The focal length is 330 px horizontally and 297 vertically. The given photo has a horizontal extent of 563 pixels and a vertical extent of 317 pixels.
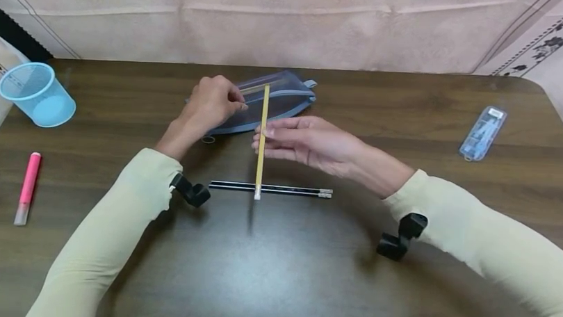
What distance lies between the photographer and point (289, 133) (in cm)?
42.8

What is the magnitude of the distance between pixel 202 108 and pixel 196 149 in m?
0.135

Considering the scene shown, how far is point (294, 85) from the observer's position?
0.611m

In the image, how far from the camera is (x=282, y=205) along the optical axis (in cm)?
52.2

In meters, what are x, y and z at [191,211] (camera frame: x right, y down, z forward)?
(-0.135, 0.089, 0.493)

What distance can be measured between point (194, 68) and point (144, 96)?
0.127m

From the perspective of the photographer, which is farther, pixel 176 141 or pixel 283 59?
pixel 283 59

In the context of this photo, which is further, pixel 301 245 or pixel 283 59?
pixel 283 59

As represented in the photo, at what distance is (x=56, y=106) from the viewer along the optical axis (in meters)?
0.553

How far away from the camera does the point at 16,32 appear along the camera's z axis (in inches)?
20.62

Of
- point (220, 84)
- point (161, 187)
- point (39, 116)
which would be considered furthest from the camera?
point (39, 116)

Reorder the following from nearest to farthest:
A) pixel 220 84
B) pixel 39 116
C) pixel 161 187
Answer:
pixel 161 187, pixel 220 84, pixel 39 116

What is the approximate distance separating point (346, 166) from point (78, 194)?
0.405 m

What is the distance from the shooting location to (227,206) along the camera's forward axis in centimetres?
50.4

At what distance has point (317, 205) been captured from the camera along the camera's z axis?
1.740ft

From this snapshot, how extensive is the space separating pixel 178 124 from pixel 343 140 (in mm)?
211

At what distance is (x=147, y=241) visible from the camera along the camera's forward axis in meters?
0.472

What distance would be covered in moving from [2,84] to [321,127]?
531 millimetres

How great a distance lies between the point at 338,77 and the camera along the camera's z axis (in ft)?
2.248

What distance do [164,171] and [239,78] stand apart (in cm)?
36.2

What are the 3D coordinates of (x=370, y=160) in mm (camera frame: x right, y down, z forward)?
(103, 1, 416)

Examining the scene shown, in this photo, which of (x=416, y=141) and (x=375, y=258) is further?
(x=416, y=141)

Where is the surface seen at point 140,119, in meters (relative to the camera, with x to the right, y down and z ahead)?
(-0.256, -0.078, 0.566)
